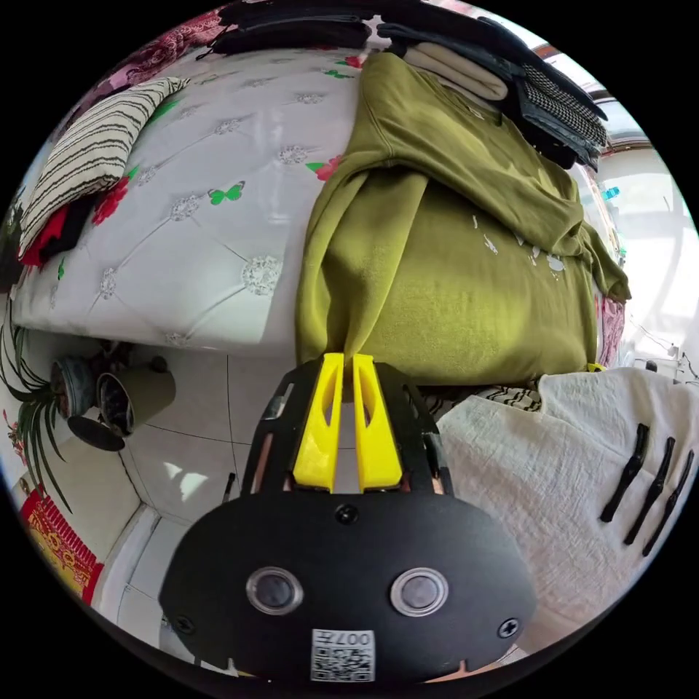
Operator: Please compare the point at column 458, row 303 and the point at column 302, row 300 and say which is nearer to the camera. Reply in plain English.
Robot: Between the point at column 458, row 303 and the point at column 302, row 300, the one more in the foreground is the point at column 302, row 300.
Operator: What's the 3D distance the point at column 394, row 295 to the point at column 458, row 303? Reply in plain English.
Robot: A straight line from the point at column 394, row 295 to the point at column 458, row 303 would be 6.4 cm long.
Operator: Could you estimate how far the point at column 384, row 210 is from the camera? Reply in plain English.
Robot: From the lens, the point at column 384, row 210 is about 13.2 cm away.
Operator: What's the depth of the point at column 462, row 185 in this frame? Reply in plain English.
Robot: The point at column 462, row 185 lies at roughly 13.8 cm from the camera.
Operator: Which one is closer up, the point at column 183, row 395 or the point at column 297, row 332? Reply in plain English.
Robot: In this photo, of the point at column 183, row 395 and the point at column 297, row 332, the one closer to the camera is the point at column 297, row 332.
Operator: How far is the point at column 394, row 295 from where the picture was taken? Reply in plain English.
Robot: Looking through the camera, the point at column 394, row 295 is about 14.7 cm away.
